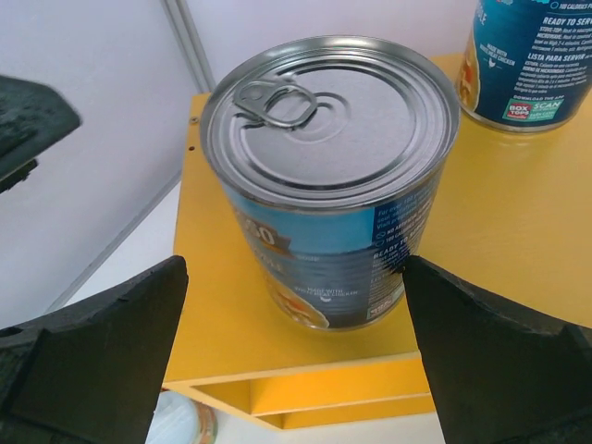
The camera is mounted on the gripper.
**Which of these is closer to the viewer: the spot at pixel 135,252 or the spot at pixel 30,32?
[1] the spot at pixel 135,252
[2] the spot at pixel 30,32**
2

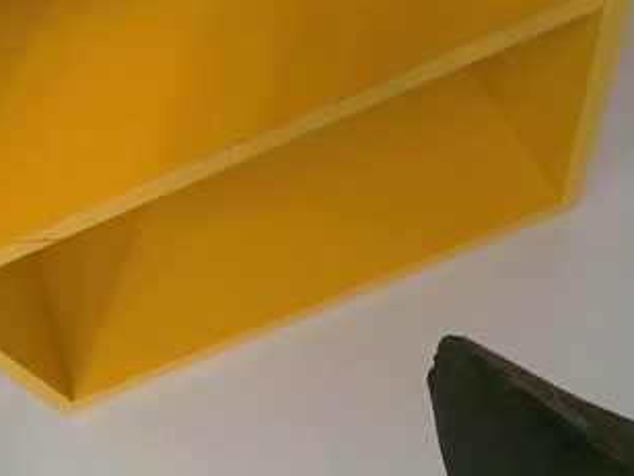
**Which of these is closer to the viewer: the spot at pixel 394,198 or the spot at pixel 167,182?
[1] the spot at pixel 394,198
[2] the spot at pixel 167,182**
2

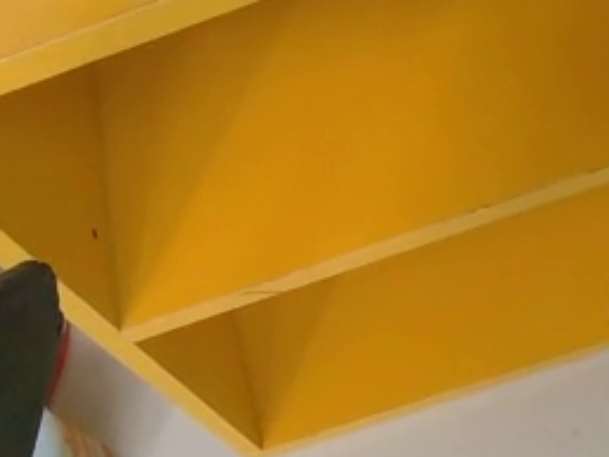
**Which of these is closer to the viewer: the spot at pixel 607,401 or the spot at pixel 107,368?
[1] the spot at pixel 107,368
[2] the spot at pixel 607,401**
2

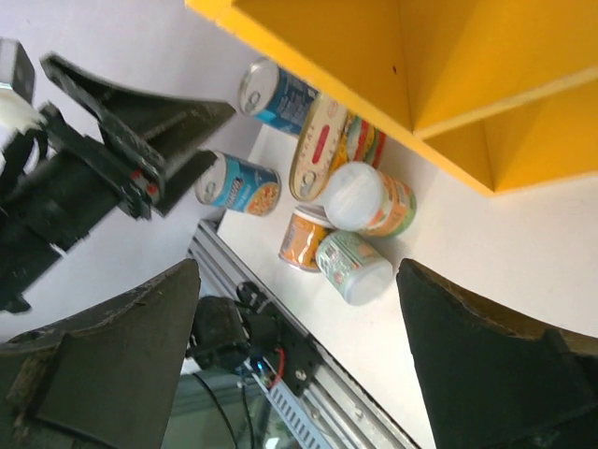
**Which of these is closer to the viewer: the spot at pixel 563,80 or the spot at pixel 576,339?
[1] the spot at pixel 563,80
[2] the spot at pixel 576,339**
2

